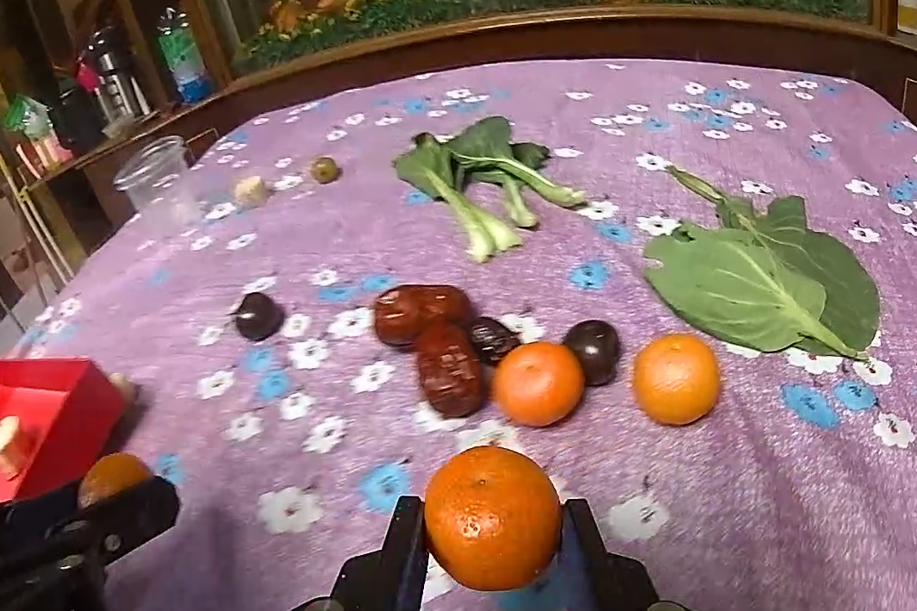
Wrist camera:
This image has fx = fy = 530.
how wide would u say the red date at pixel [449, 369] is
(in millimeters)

25mm

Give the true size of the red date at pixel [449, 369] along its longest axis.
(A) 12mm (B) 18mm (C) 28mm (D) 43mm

D

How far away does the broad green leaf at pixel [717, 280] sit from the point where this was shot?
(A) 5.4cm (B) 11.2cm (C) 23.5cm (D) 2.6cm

C

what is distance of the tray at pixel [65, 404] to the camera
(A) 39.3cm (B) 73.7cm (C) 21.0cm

C

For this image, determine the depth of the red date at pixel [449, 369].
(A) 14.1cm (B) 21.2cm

B

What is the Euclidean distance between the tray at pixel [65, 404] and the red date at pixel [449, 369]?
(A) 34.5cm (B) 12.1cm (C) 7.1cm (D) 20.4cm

D

